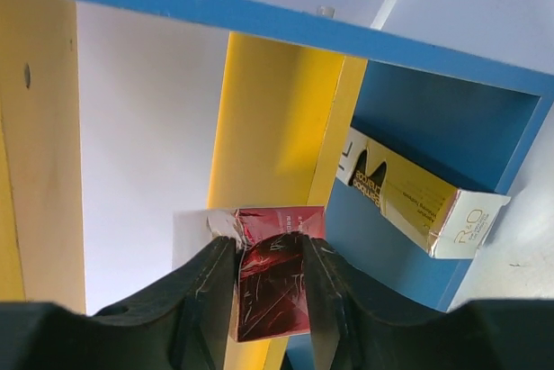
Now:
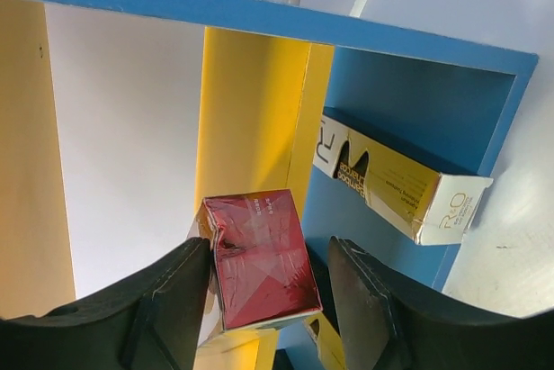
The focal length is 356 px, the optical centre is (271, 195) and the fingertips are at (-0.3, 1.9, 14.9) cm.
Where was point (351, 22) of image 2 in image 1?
[385, 37]
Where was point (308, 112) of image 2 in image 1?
[336, 123]
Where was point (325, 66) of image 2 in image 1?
[357, 78]
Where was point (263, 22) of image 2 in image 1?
[299, 33]
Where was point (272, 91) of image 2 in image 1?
[301, 99]
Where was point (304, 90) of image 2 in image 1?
[334, 101]
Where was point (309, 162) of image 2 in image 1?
[333, 172]
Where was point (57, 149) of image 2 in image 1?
[78, 142]
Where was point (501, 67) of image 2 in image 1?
[526, 87]
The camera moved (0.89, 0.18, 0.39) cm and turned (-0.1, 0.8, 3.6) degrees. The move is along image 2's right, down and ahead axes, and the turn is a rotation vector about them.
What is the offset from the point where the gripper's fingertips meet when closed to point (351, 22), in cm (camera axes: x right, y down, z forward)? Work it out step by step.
In image 1: (385, 37)
Lens distortion: small
Corrected for the turn = (385, 37) rotated by (0.1, -0.8, -3.6) degrees = (370, 30)
Disparity in x = 370 - 351 = 19 px
Pixels from centre = 370 - 271 = 99 px
Depth = (focal length * move right - pixels from centre * move ahead) / disparity = (356 * 0.89 - 99 * 0.39) / 19 = (316.84 - 38.61) / 19 = 278.23 / 19 = 14.6 cm
Right of the camera = (x - centre x) * depth / focal length = (351 - 271) * 14.6 / 356 = 3.3 cm
Down from the camera = (y - centre y) * depth / focal length = (22 - 195) * 14.6 / 356 = -7.1 cm
Offset = (right, down, depth) - fingertips = (3.3, -7.1, 14.6) - (-0.3, 1.9, 14.9) = (3.6, -9.0, -0.3) cm
Between the fingers? no
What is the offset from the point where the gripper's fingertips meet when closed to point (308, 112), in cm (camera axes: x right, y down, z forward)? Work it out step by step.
In image 1: (336, 123)
Lens distortion: small
Corrected for the turn = (336, 123) rotated by (0.1, -0.8, -3.6) degrees = (326, 119)
Disparity in x = 326 - 308 = 18 px
Pixels from centre = 326 - 271 = 55 px
Depth = (focal length * move right - pixels from centre * move ahead) / disparity = (356 * 0.89 - 55 * 0.39) / 18 = (316.84 - 21.45) / 18 = 295.39 / 18 = 16.4 cm
Right of the camera = (x - centre x) * depth / focal length = (308 - 271) * 16.4 / 356 = 1.7 cm
Down from the camera = (y - centre y) * depth / focal length = (112 - 195) * 16.4 / 356 = -3.8 cm
Offset = (right, down, depth) - fingertips = (1.7, -3.8, 16.4) - (-0.3, 1.9, 14.9) = (2.0, -5.7, 1.5) cm
Between the fingers? no
